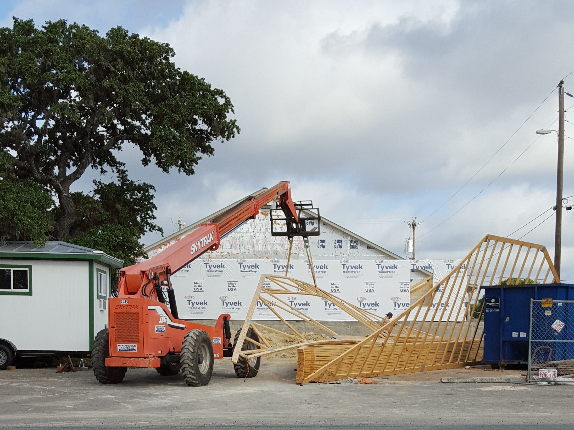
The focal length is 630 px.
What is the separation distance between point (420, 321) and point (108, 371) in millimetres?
17757

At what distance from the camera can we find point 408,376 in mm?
15731

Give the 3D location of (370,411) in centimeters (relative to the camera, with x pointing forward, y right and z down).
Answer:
(996, 131, 309)

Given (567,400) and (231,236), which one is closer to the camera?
(567,400)

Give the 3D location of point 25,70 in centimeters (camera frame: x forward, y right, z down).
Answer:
(2045, -843, -465)

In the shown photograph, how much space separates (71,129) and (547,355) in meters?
17.4

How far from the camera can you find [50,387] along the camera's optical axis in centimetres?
1353

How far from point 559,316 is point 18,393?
12.5m

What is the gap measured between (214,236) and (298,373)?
3.85 metres

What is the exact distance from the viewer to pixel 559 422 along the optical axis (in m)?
8.84

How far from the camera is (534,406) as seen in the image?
10480mm

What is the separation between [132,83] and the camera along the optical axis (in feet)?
72.7

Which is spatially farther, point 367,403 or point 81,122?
point 81,122

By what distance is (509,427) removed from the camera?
8.42 metres

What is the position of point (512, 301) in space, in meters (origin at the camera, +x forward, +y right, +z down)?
(16.79, 5.98, 2.28)

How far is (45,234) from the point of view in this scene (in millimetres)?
21400

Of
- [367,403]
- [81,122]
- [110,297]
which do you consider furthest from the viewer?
[81,122]

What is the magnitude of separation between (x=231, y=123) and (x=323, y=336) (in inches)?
343

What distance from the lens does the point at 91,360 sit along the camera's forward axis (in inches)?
578

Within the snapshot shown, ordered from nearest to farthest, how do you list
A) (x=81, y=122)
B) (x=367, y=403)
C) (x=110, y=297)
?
(x=367, y=403) → (x=110, y=297) → (x=81, y=122)

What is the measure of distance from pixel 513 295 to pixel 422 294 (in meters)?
11.0

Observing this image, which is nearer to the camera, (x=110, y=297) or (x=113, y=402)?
(x=113, y=402)

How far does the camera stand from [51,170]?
76.6ft
